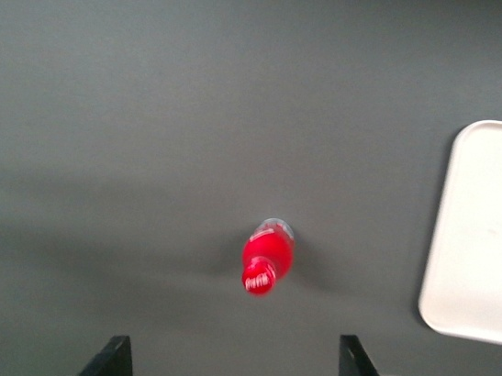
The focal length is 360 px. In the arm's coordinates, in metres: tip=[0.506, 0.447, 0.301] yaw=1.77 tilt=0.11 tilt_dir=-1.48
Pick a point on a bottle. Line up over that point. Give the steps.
Bottle: pixel (266, 256)
Going straight down, the gripper lands at: (260, 265)
Gap right in the picture ≈ 0.002 m
Gap up in the picture ≈ 0.001 m
Picture right, in the arm's axes = (cos(yaw), sin(yaw)) = (cos(1.77), sin(1.77)) = (-0.198, 0.980)
Picture up, in the arm's axes = (-sin(yaw), cos(yaw)) = (-0.980, -0.198)
Move = gap right * picture right + gap up * picture up = 0.002 * (-0.198, 0.980) + 0.001 * (-0.980, -0.198) = (-0.001, 0.002) m
Goal = tip + move = (0.506, 0.447) + (-0.001, 0.002) = (0.505, 0.449) m
Distance to move = sqrt((-0.001)^2 + 0.002^2) = 0.002 m
Lined up before the move (within 0.02 m)? 0.002 < 0.02, so yes
